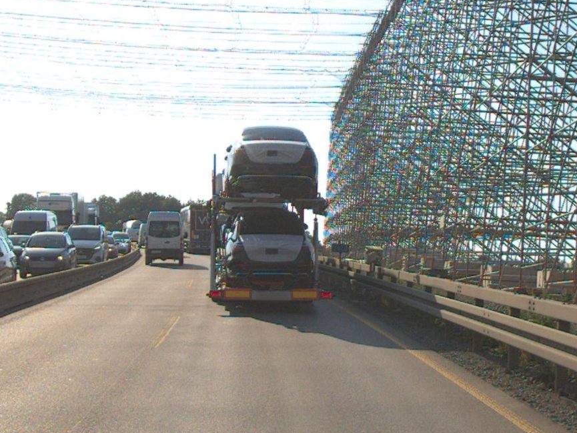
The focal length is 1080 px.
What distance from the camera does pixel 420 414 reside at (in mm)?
9464

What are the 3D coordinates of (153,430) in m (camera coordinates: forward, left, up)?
(8.43, 1.06, -1.60)

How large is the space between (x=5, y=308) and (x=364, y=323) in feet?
23.7

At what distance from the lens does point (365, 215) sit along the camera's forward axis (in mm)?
75543

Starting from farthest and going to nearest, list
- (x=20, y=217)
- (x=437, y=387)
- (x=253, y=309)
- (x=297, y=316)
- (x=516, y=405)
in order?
(x=20, y=217) > (x=253, y=309) > (x=297, y=316) > (x=437, y=387) > (x=516, y=405)

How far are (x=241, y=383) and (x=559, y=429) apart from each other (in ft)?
12.3

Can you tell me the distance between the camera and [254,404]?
9946 millimetres

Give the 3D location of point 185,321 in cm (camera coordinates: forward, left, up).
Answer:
(1962, 187, -182)

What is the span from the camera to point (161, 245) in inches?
2142

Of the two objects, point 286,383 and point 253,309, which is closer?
point 286,383

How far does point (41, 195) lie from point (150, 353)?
54247mm

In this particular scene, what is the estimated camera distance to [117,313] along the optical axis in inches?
822

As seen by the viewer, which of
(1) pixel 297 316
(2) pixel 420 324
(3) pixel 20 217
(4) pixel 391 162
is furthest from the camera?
(4) pixel 391 162

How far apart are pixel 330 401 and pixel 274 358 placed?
12.1 ft

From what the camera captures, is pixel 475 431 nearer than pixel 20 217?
Yes

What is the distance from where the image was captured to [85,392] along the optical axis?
34.9 ft

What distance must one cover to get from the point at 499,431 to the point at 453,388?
8.77 feet

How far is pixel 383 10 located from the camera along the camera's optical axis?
7167cm

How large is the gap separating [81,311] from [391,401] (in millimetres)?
12428

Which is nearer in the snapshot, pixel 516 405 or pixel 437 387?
pixel 516 405

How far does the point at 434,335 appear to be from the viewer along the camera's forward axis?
679 inches

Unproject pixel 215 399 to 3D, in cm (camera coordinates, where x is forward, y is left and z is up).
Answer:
(1028, 70, -167)

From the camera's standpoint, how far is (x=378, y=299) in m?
24.8
